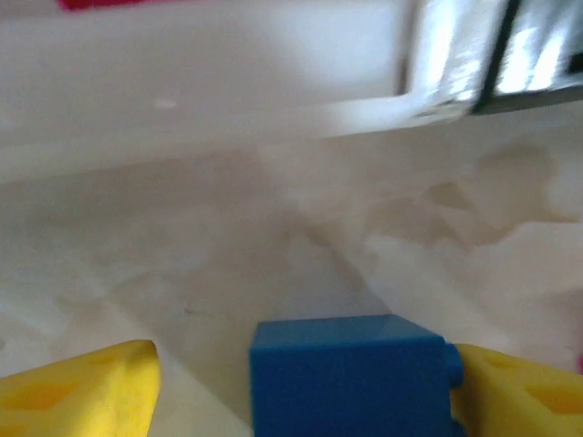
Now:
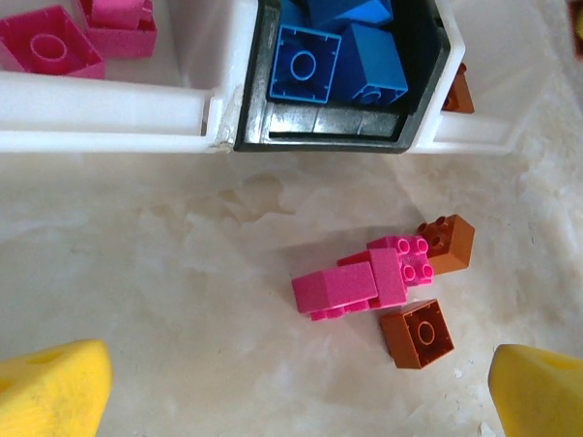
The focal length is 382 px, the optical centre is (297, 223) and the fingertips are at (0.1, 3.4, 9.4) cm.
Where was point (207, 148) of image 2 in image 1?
[408, 119]
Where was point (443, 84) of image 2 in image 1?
out of view
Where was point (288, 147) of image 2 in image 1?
out of view
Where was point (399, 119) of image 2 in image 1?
out of view
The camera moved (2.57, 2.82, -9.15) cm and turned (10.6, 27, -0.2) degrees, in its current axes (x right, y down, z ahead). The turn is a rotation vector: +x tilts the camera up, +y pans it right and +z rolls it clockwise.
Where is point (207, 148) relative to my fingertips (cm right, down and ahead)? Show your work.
Same point in image 1: (408, 119)
Lens distortion: small
Without the rotation = (408, 119) rotated by (-10.6, -27, 0.2) degrees = (223, 195)
Shift in y = 195 - 148 = 47 px
Pixels from centre = 195 - 223 = -28 px
Depth = (focal length × move down - pixels from centre × move ahead) / shift = (382 × 2.82 - (-28) × (-9.15)) / 47 = (1077.24 - 256.2) / 47 = 821.04 / 47 = 17.5 cm
Right of the camera = (x - centre x) × depth / focal length = (207 - 297) × 17.5 / 382 = -4.1 cm
Down from the camera = (y - centre y) × depth / focal length = (148 - 223) × 17.5 / 382 = -3.4 cm
Offset = (right, down, depth) - fingertips = (-4.1, -3.4, 17.5) - (0.1, 3.4, 9.4) = (-4.2, -6.8, 8.1) cm
Between the fingers? no
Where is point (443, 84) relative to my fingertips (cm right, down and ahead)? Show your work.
Same point in image 1: out of view, so can't triangulate
Depth by eye ≈ 22.6 cm
Right of the camera = (x - centre x) × depth / focal length = (443 - 297) × 22.6 / 382 = 8.6 cm
Down from the camera = (y - centre y) × depth / focal length = (84 - 223) × 22.6 / 382 = -8.2 cm
Offset = (right, down, depth) - fingertips = (8.6, -8.2, 22.6) - (0.1, 3.4, 9.4) = (8.5, -11.6, 13.2) cm
Between the fingers? no
